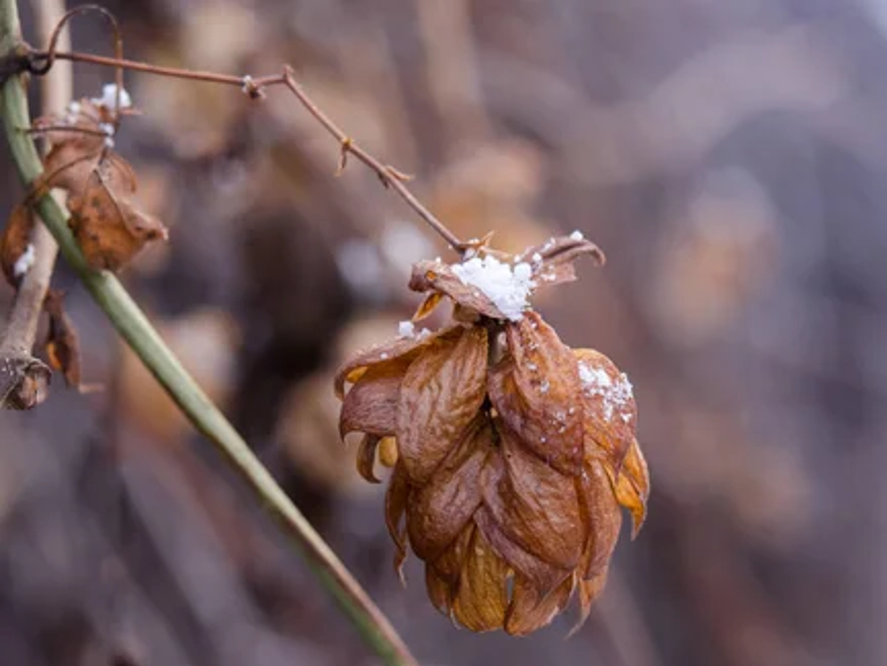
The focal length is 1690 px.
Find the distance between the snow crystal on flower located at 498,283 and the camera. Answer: 168 mm
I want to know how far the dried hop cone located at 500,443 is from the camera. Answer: 170 mm
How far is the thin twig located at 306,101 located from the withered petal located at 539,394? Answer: 38 mm
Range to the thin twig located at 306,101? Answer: 171 mm
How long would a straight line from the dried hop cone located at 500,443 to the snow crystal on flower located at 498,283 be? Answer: 16 mm
